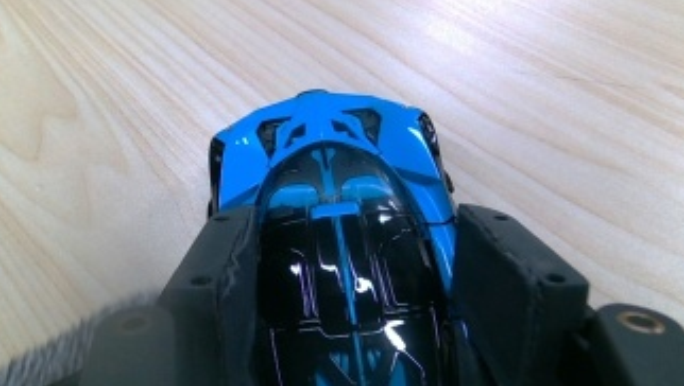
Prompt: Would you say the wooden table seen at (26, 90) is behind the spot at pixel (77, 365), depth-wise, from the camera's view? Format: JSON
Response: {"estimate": true}

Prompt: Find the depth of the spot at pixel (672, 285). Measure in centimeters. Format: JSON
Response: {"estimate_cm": 13.2}

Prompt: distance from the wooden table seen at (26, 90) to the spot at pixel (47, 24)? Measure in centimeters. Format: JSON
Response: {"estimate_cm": 4.6}

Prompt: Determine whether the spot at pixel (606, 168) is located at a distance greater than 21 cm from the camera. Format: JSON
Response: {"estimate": false}

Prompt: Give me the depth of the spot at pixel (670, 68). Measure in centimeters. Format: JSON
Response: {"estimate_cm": 18.3}

